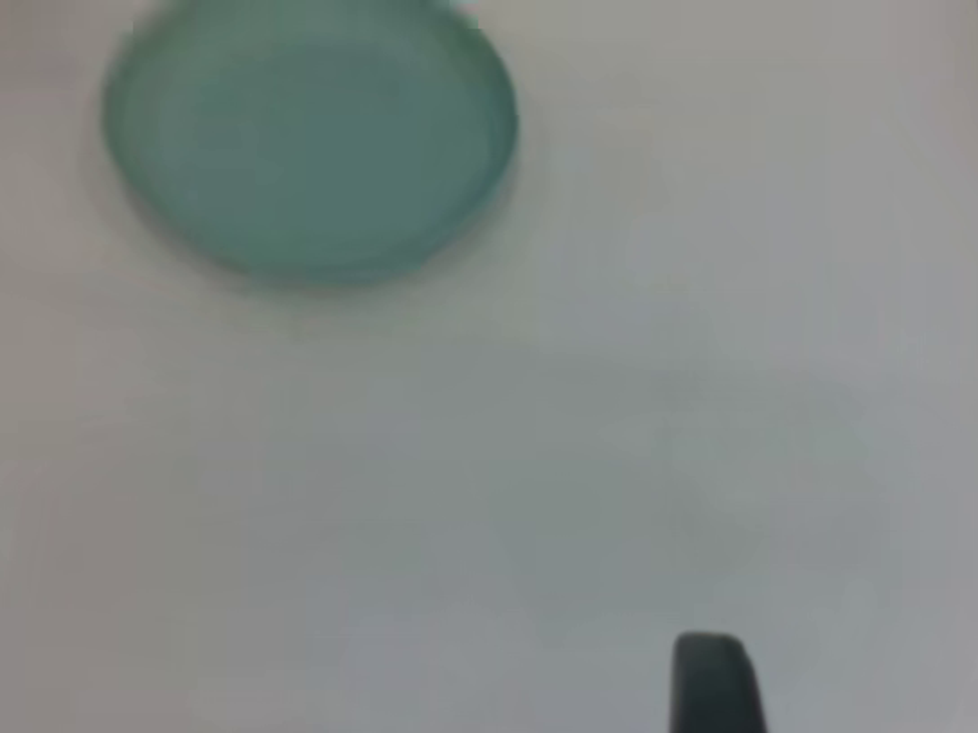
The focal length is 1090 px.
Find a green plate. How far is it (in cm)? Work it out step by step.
Location: (313, 141)
Edges: (106, 142), (515, 142)
Span in the image = 515 - 106 = 409 px
Physical span ≈ 19.9 cm
Distance = focal length × physical span / span in the image = 1090 × 19.9 / 409 = 53.0 cm
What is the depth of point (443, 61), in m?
0.589
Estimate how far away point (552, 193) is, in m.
0.562
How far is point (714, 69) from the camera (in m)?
0.615
